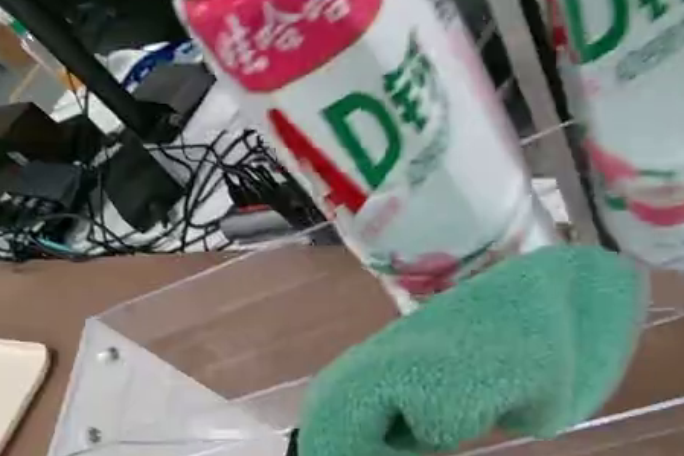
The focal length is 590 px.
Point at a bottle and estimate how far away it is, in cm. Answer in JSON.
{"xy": [311, 2], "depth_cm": 11.8}
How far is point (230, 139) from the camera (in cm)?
79.5
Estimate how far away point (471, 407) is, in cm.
13.0
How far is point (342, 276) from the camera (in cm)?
28.9
